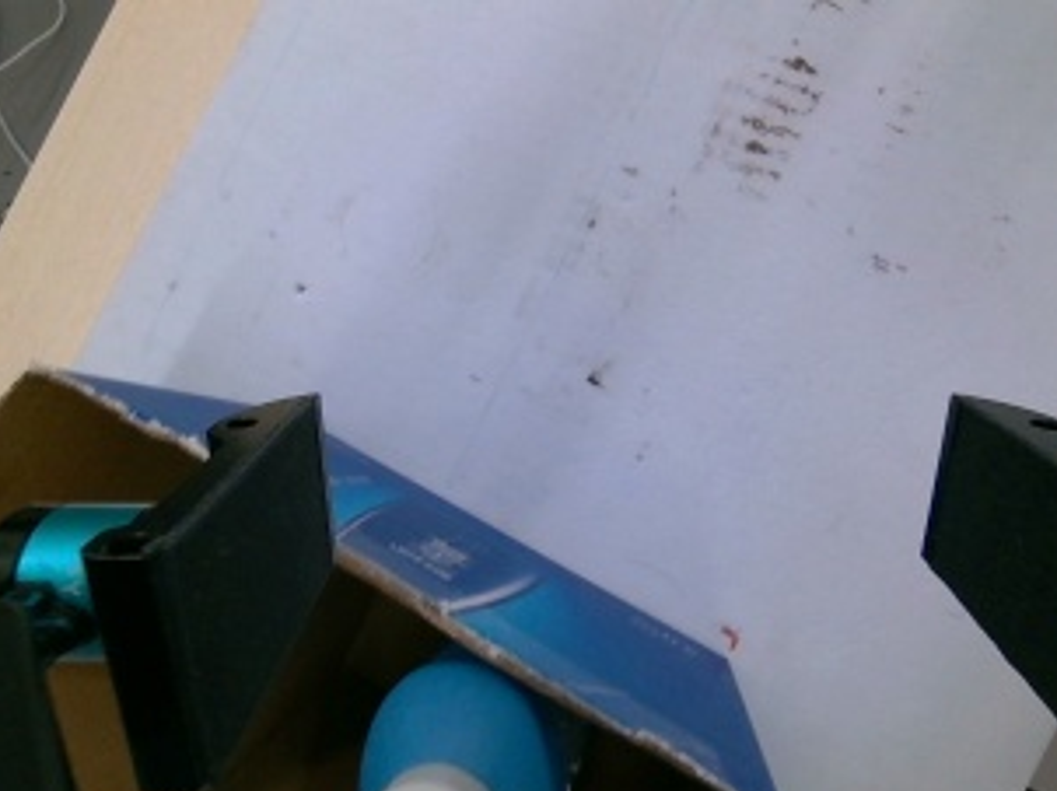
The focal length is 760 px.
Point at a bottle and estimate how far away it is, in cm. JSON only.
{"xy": [463, 778], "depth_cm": 18.1}
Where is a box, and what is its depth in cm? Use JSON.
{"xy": [85, 439], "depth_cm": 25.4}
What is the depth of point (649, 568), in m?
0.358
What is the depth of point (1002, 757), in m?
0.340
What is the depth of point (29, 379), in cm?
21.8
